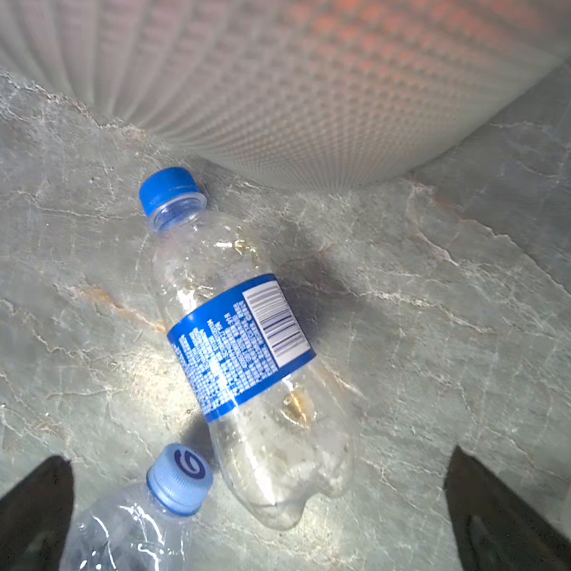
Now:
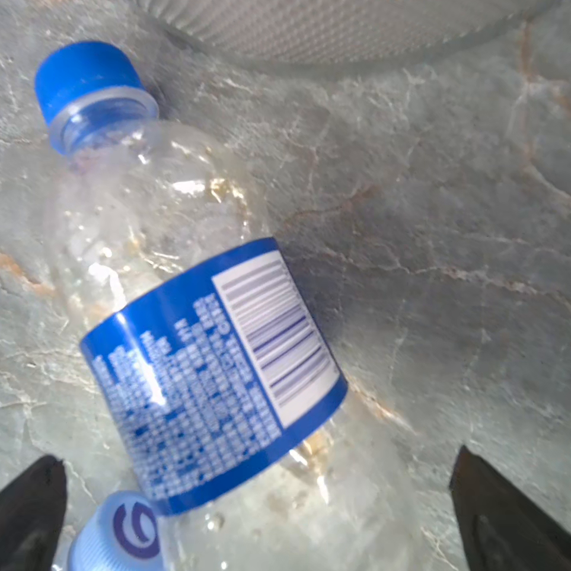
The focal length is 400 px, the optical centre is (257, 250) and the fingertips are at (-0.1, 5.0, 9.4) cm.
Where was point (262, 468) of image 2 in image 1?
[269, 387]
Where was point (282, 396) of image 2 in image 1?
[278, 352]
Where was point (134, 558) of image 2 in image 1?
[191, 478]
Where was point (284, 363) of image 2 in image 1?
[279, 336]
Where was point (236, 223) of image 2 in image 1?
[252, 267]
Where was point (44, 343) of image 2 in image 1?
[123, 348]
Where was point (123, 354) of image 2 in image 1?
[197, 332]
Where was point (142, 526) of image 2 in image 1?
[191, 463]
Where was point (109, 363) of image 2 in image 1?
[189, 337]
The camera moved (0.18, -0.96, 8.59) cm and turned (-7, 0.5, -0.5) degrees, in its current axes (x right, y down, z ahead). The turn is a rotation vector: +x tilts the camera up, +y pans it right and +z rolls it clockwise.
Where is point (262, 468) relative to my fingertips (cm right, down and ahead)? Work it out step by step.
Match in image 1: (269, 387)
Lens distortion: small
Corrected for the turn = (269, 387) rotated by (7, -0.5, 0.5) degrees = (264, 334)
Disparity in y = 334 - 468 = -134 px
Pixels from centre = 334 - 250 = 84 px
Depth = (focal length × move down - pixels from centre × move ahead) / disparity = (400 × (-0.96) - 84 × 8.59) / (-134) = (-384 - 721.56) / (-134) = -1105.56 / (-134) = 8.3 cm
Right of the camera ≈ 0.1 cm
Down from the camera ≈ 4.2 cm
Offset = (right, down, depth) - fingertips = (0.1, 4.2, 8.3) - (-0.1, 5.0, 9.4) = (0.2, -0.8, -1.1) cm
Would the fingertips close on that exact spot? maybe
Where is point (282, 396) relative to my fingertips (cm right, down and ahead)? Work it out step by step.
Match in image 1: (278, 352)
Lens distortion: small
Corrected for the turn = (278, 352) rotated by (7, -0.5, 0.5) degrees = (273, 301)
Disparity in y = 301 - 396 = -95 px
Pixels from centre = 301 - 250 = 51 px
Depth = (focal length × move down - pixels from centre × move ahead) / disparity = (400 × (-0.96) - 51 × 8.59) / (-95) = (-384 - 438.09) / (-95) = -822.09 / (-95) = 8.7 cm
Right of the camera ≈ 0.5 cm
Down from the camera ≈ 3.0 cm
Offset = (right, down, depth) - fingertips = (0.5, 3.0, 8.7) - (-0.1, 5.0, 9.4) = (0.6, -2.0, -0.7) cm
Would the fingertips close on that exact spot? no
